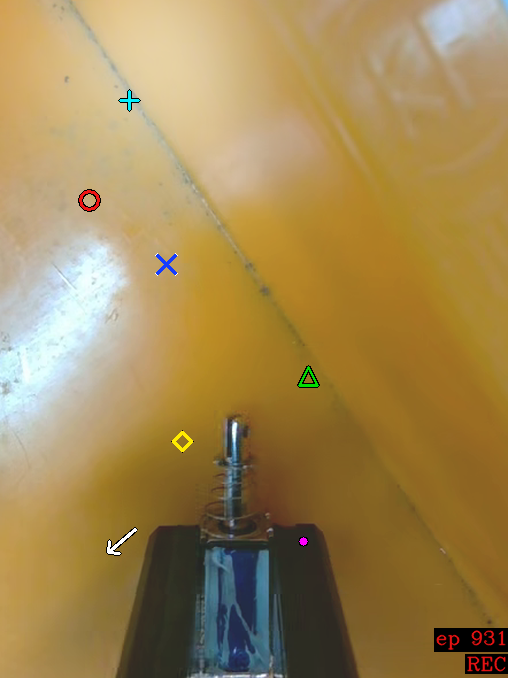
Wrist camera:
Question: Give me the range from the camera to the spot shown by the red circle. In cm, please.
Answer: roughly 9.3 centimeters

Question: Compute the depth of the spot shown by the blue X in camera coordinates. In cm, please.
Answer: roughly 9.7 centimeters

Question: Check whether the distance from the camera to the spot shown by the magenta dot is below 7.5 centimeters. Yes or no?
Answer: no

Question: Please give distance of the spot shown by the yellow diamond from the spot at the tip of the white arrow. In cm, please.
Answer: roughly 3.2 centimeters

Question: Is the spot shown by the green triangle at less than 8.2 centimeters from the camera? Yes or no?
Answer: no

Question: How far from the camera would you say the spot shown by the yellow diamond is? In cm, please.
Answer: roughly 10.3 centimeters

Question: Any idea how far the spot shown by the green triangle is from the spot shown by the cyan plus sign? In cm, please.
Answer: roughly 7.1 centimeters

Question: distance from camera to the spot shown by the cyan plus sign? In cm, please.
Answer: roughly 9.0 centimeters

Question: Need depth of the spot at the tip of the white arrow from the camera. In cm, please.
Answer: roughly 10.5 centimeters

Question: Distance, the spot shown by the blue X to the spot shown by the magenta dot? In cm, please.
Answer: roughly 6.6 centimeters

